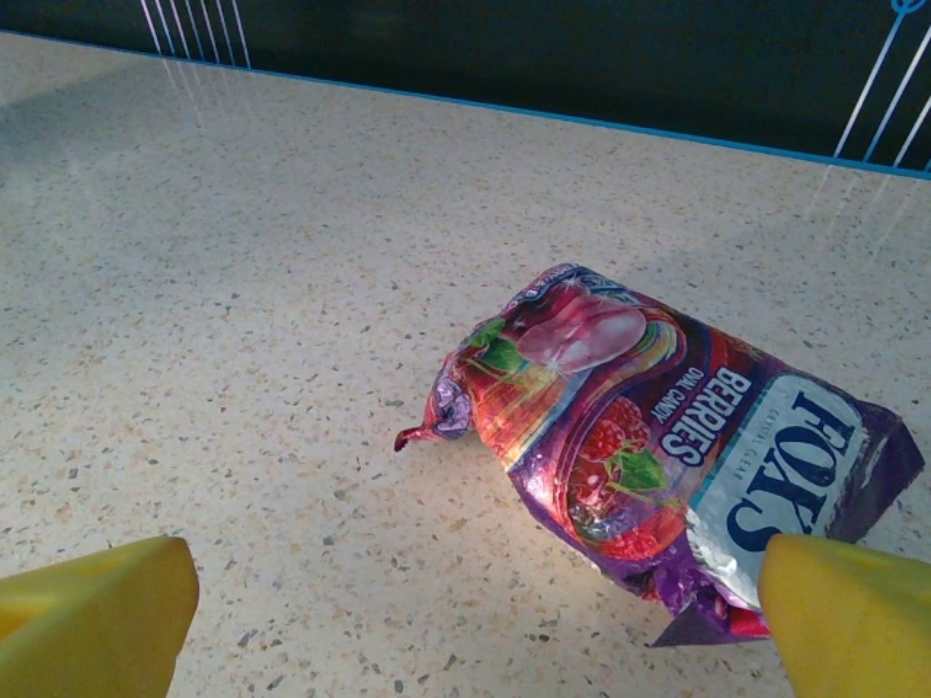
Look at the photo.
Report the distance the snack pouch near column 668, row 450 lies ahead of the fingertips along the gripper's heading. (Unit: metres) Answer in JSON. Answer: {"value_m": 0.059}
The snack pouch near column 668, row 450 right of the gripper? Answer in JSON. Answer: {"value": true}
